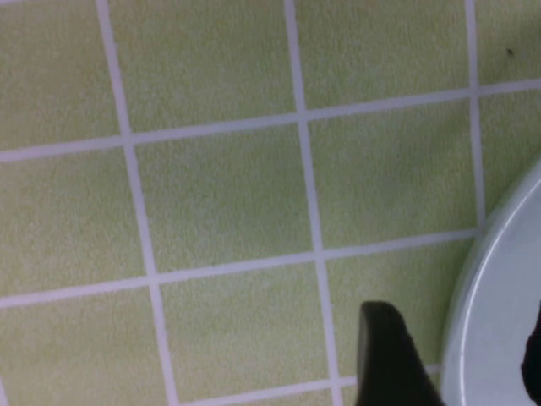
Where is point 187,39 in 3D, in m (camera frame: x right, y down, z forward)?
(-0.022, -0.048, 0.144)

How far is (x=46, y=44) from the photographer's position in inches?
5.59

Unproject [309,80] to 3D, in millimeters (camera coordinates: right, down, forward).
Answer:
(12, -37, 147)

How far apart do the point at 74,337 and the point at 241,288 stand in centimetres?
5.1

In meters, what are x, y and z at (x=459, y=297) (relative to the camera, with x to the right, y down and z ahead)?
(0.057, 0.026, 0.153)

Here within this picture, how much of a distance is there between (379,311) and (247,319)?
59 millimetres

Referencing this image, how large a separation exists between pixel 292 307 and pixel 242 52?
0.076m

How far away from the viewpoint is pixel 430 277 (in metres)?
0.155

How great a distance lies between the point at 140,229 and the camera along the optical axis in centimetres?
14.9

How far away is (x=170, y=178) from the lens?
0.148 meters

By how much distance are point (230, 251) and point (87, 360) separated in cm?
5.3

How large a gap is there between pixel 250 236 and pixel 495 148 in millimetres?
77

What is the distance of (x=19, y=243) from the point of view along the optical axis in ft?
0.484

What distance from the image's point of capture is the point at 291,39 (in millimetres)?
145

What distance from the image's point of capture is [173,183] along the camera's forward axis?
0.148 m

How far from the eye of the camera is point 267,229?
0.151 metres

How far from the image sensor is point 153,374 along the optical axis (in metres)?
0.154

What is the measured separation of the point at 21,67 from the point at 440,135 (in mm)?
120
